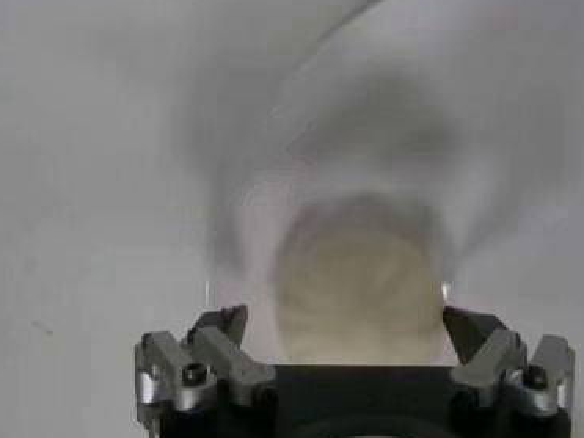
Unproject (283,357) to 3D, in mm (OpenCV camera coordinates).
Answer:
(-4, 71, 273)

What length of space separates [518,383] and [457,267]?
0.358ft

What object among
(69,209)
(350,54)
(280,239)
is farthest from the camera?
(69,209)

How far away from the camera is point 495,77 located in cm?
24.3

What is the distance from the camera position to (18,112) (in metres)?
0.279

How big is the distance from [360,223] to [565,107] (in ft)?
0.380

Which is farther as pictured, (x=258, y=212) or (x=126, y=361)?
(x=126, y=361)

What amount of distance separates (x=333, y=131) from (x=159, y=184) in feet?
0.313

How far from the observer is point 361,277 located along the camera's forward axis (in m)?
0.269

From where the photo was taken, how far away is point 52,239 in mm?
281

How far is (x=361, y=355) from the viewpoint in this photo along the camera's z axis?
0.861ft

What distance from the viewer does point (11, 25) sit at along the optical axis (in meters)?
0.276

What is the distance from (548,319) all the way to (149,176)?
8.53 inches

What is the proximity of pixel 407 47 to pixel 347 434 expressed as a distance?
174mm

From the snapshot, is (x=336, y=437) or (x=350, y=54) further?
(x=350, y=54)

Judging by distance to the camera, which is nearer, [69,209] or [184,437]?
[184,437]

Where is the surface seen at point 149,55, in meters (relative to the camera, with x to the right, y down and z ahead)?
(-0.073, -0.084, 0.270)

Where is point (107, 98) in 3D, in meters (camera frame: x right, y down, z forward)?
(-0.095, -0.063, 0.274)

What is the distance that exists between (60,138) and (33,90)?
0.029 m

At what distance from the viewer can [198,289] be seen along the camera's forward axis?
27.6 cm

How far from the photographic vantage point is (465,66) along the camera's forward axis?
243mm

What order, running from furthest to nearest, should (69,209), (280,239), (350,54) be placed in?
(69,209) → (280,239) → (350,54)

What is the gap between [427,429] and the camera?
13.9 centimetres
